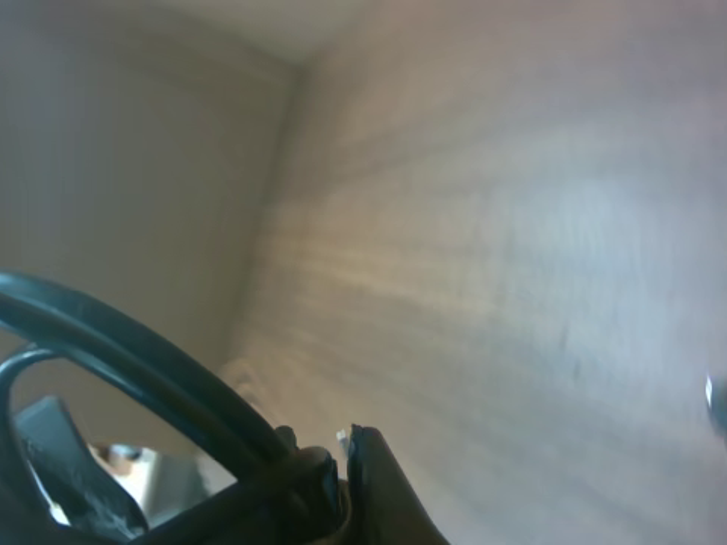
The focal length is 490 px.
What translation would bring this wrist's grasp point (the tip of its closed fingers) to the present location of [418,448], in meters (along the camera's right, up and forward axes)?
(0.050, -0.107, 0.302)

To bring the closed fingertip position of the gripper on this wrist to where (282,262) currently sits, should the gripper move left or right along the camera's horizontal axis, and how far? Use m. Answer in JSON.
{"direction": "left", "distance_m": 0.121}

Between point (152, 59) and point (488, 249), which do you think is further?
point (152, 59)

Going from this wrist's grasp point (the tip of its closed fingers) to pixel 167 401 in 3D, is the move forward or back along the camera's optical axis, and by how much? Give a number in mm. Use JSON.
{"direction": "back", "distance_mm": 18}

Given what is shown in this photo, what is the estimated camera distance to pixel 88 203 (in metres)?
0.784

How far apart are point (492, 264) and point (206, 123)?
0.669 metres

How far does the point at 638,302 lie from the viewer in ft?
0.899

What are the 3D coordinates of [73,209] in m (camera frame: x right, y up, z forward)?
(-0.478, 0.104, 0.774)

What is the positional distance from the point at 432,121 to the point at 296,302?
1.025 feet

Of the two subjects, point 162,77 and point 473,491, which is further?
point 162,77

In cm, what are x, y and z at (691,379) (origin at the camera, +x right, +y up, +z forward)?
(15.6, -5.1, 24.4)

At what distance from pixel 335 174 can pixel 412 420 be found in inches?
14.55

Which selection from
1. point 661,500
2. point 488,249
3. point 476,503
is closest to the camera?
point 661,500

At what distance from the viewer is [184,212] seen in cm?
85.9

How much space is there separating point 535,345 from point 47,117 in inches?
31.60

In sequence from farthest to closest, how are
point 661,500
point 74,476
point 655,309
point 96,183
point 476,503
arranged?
point 96,183 > point 476,503 > point 655,309 > point 661,500 > point 74,476

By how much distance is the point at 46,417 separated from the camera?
0.611 feet

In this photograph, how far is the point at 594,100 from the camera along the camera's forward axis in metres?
0.329

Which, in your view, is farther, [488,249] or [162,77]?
[162,77]

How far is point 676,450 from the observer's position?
0.794 feet

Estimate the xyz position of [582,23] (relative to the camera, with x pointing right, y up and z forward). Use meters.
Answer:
(0.154, 0.176, 0.354)

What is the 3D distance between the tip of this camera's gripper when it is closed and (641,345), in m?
0.230

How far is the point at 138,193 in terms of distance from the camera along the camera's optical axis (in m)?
0.819

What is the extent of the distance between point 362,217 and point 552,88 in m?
0.258

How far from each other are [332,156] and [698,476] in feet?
1.842

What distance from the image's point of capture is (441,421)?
382mm

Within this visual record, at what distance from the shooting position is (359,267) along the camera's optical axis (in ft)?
1.796
